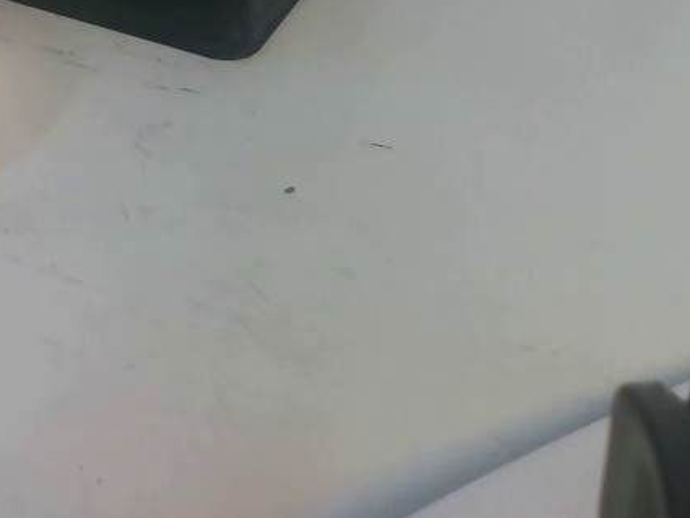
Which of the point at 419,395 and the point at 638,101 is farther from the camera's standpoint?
the point at 638,101

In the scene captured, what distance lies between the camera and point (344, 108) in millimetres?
391

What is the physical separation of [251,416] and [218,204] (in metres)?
0.09

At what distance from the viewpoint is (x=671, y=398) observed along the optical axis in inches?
4.31

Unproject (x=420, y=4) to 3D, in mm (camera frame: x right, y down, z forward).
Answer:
(36, -121, 468)

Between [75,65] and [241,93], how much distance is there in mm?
68

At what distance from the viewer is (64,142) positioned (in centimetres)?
35.1

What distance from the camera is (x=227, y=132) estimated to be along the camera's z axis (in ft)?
1.21

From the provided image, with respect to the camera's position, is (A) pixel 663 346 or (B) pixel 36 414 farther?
(A) pixel 663 346

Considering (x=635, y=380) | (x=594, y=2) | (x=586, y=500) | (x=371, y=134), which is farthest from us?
(x=594, y=2)

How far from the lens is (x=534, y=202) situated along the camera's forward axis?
1.175ft

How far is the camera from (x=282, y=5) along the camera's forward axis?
43.2cm

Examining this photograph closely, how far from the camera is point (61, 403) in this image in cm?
26.2

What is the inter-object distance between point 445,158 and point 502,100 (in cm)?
5.4

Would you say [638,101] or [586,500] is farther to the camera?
[638,101]

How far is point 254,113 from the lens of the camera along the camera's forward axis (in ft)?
1.25

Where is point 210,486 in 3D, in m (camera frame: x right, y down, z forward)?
(-0.034, 0.058, 0.248)

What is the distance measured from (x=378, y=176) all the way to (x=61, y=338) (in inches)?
5.26

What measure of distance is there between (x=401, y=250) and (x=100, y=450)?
0.12m

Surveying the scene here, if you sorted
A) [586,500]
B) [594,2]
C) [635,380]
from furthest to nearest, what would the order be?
[594,2] → [635,380] → [586,500]

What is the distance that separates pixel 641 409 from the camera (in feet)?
0.35

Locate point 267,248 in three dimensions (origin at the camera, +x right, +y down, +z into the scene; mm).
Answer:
(-25, -3, 321)

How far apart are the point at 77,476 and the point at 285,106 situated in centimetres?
18.8
